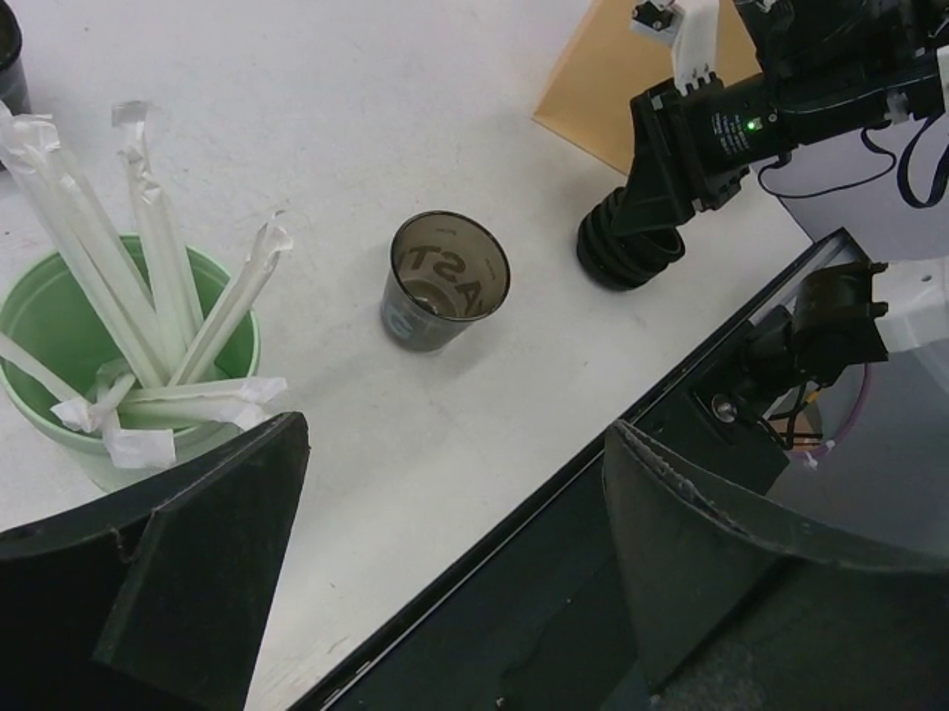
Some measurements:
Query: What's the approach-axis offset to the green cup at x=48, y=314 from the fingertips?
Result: 0.106 metres
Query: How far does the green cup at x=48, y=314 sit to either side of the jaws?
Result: 0.197 metres to the left
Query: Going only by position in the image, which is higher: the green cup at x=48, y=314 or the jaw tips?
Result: the green cup at x=48, y=314
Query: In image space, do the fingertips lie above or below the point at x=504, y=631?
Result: above
